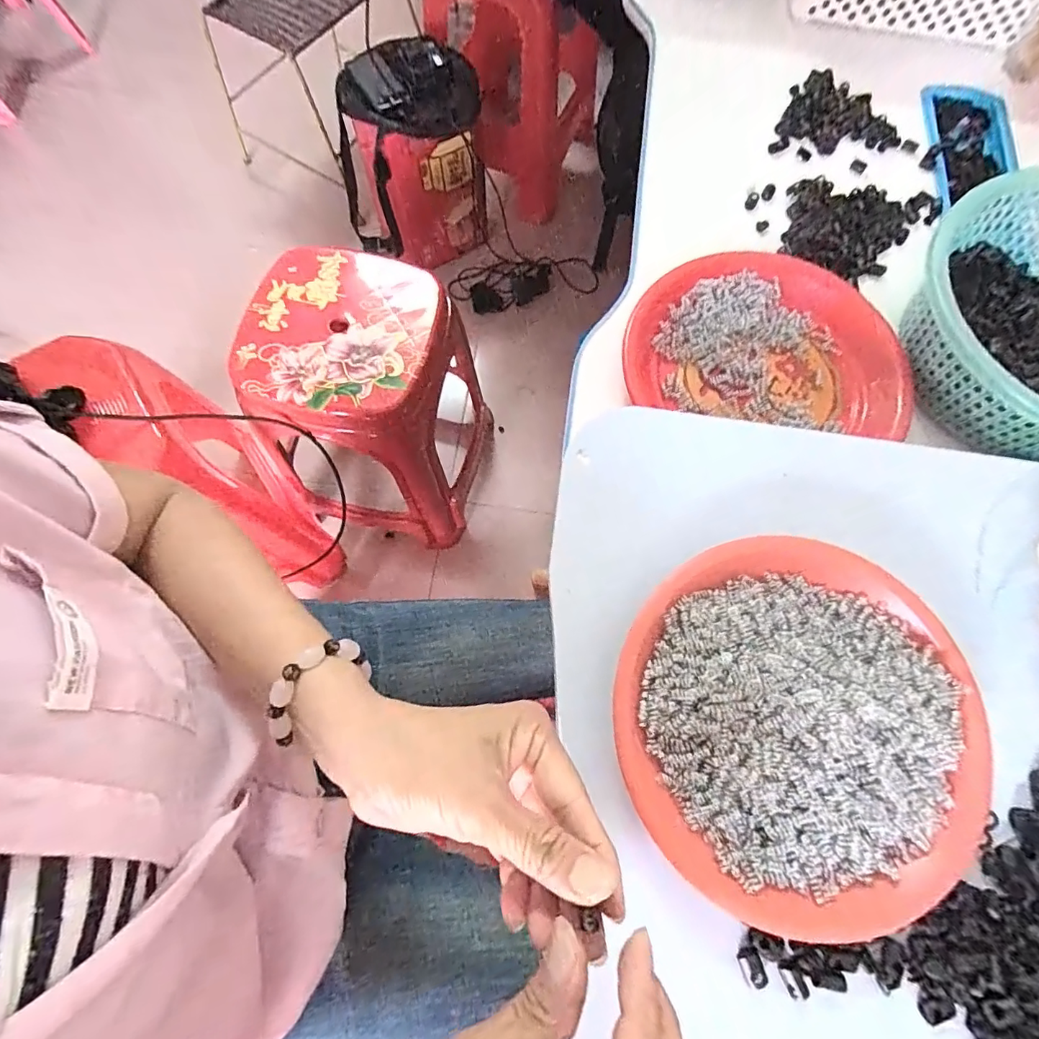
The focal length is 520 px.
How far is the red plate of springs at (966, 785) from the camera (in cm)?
28.2
